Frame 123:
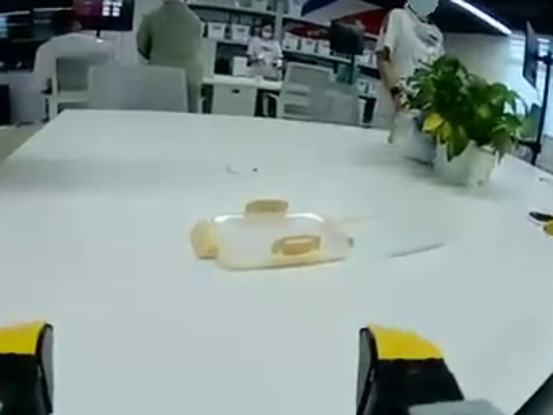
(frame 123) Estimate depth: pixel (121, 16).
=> 107.3 inches
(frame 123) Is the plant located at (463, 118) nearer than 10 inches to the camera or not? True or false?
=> false
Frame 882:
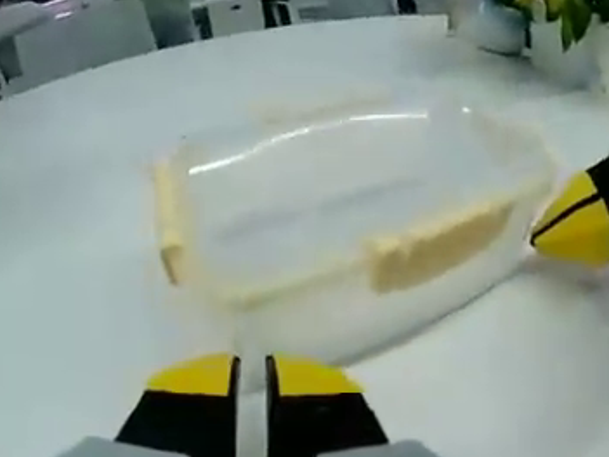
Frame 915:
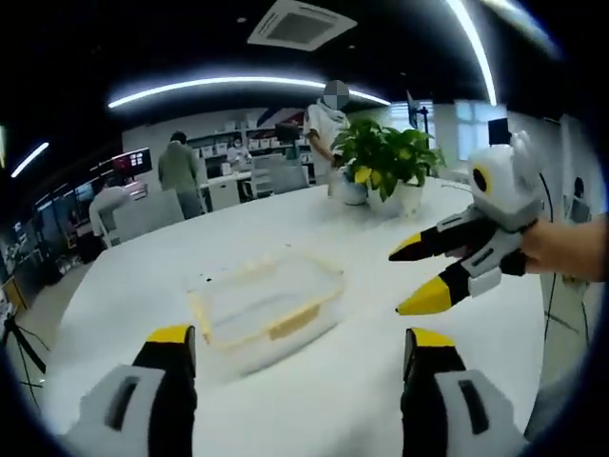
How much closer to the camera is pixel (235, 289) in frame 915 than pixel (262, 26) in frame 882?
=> 85.2 inches
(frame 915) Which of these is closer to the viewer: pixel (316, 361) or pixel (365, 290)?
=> pixel (316, 361)
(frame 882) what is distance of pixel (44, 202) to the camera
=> 10.6 inches
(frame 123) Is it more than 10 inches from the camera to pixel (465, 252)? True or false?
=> true
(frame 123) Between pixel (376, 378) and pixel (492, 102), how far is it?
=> 33.8 inches
